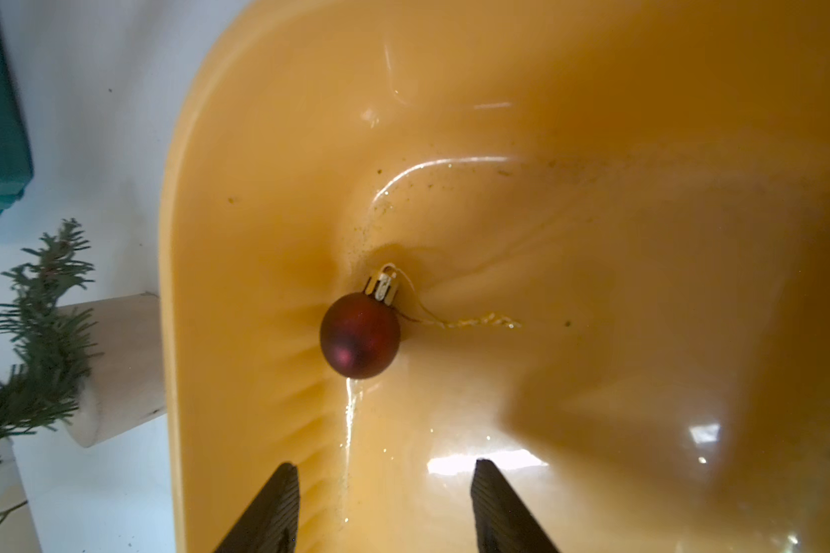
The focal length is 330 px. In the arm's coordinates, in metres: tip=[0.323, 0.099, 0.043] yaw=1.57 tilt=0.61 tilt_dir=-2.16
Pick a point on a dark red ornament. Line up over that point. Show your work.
Dark red ornament: pixel (359, 335)
Where the gripper would land: (428, 424)
Gap right in the image ≈ -0.015 m
Gap up in the image ≈ 0.035 m
Image right, in the arm's axes = (cos(yaw), sin(yaw)) = (cos(1.57), sin(1.57)) = (0.001, 1.000)
Image up, in the arm's axes = (-sin(yaw), cos(yaw)) = (-1.000, 0.001)
Move = gap right × image right + gap up × image up = -0.015 × (0.001, 1.000) + 0.035 × (-1.000, 0.001) = (-0.035, -0.015) m
New position = tip + move = (0.323, 0.099) + (-0.035, -0.015) = (0.288, 0.084) m
Distance to move = √((-0.035)² + (-0.015)²) = 0.038 m
Lined up before the move (within 0.02 m)? 0.038 ≥ 0.02, so no
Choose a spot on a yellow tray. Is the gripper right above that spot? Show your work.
Yellow tray: pixel (564, 181)
Where the gripper would land: (428, 424)
Gap right in the image ≈ 0.039 m
Gap up in the image ≈ 0.078 m
Image right, in the arm's axes = (cos(yaw), sin(yaw)) = (cos(1.57), sin(1.57)) = (0.001, 1.000)
Image up, in the arm's axes = (-sin(yaw), cos(yaw)) = (-1.000, 0.001)
Move = gap right × image right + gap up × image up = 0.039 × (0.001, 1.000) + 0.078 × (-1.000, 0.001) = (-0.078, 0.039) m
New position = tip + move = (0.323, 0.099) + (-0.078, 0.039) = (0.245, 0.138) m
Distance to move = √((-0.078)² + 0.039²) = 0.087 m
Lined up (within 0.02 m)? 0.087 ≥ 0.02, so no
